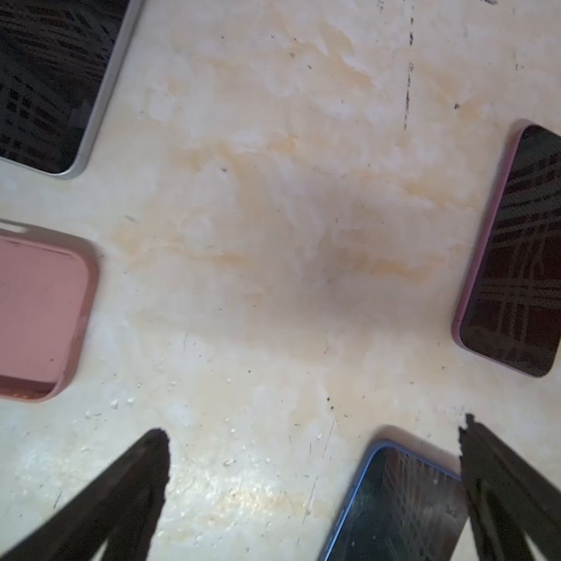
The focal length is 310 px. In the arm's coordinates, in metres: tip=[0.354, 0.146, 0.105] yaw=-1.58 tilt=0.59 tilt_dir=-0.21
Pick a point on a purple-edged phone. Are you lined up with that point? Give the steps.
Purple-edged phone: pixel (533, 253)
Spot straight below the gripper: (291, 384)
Gap right in the image ≈ 0.156 m
Gap up in the image ≈ 0.075 m
Image right, in the arm's axes = (cos(yaw), sin(yaw)) = (cos(-1.58), sin(-1.58)) = (-0.009, -1.000)
Image up, in the arm's axes = (-sin(yaw), cos(yaw)) = (1.000, -0.009)
Move = gap right * image right + gap up * image up = 0.156 * (-0.009, -1.000) + 0.075 * (1.000, -0.009) = (0.074, -0.157) m
New position = tip + move = (0.354, 0.146) + (0.074, -0.157) = (0.428, -0.011) m
Distance to move = sqrt(0.074^2 + (-0.157)^2) = 0.174 m
Lined up (within 0.02 m)? 0.174 >= 0.02, so no
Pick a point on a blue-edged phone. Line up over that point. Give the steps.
Blue-edged phone: pixel (399, 505)
Spot straight below the gripper: (291, 384)
Gap right in the image ≈ 0.063 m
Gap up in the image ≈ -0.063 m
Image right, in the arm's axes = (cos(yaw), sin(yaw)) = (cos(-1.58), sin(-1.58)) = (-0.009, -1.000)
Image up, in the arm's axes = (-sin(yaw), cos(yaw)) = (1.000, -0.009)
Move = gap right * image right + gap up * image up = 0.063 * (-0.009, -1.000) + (-0.063) * (1.000, -0.009) = (-0.064, -0.062) m
New position = tip + move = (0.354, 0.146) + (-0.064, -0.062) = (0.290, 0.084) m
Distance to move = sqrt((-0.064)^2 + (-0.062)^2) = 0.089 m
Lined up before the move (within 0.02 m)? 0.089 >= 0.02, so no
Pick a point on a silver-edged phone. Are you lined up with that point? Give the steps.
Silver-edged phone: pixel (30, 82)
Spot straight below the gripper: (291, 384)
Gap right in the image ≈ -0.138 m
Gap up in the image ≈ 0.151 m
Image right, in the arm's axes = (cos(yaw), sin(yaw)) = (cos(-1.58), sin(-1.58)) = (-0.009, -1.000)
Image up, in the arm's axes = (-sin(yaw), cos(yaw)) = (1.000, -0.009)
Move = gap right * image right + gap up * image up = -0.138 * (-0.009, -1.000) + 0.151 * (1.000, -0.009) = (0.152, 0.137) m
New position = tip + move = (0.354, 0.146) + (0.152, 0.137) = (0.506, 0.283) m
Distance to move = sqrt(0.152^2 + 0.137^2) = 0.205 m
Lined up (within 0.02 m)? 0.205 >= 0.02, so no
